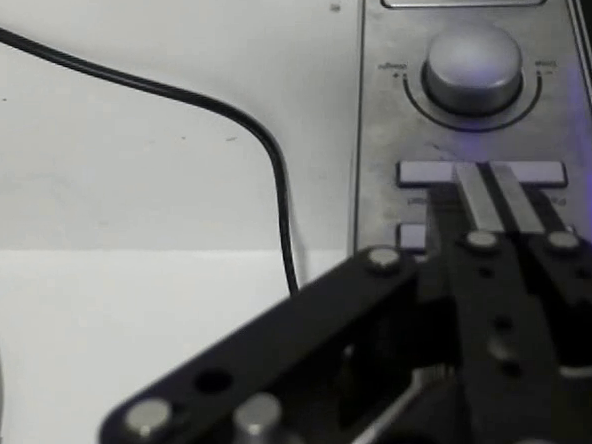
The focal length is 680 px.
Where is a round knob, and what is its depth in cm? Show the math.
Location: (474, 62)
Endpoints: (422, 70), (522, 70)
Apparent size = 522 − 422 = 100 px
Real size ≈ 3.1 cm
Distance from the camera = focal length × real size ÷ apparent size = 680 × 3.1 ÷ 100 = 21.1 cm
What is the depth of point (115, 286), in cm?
52.6
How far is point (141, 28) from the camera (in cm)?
33.9
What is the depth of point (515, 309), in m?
0.100
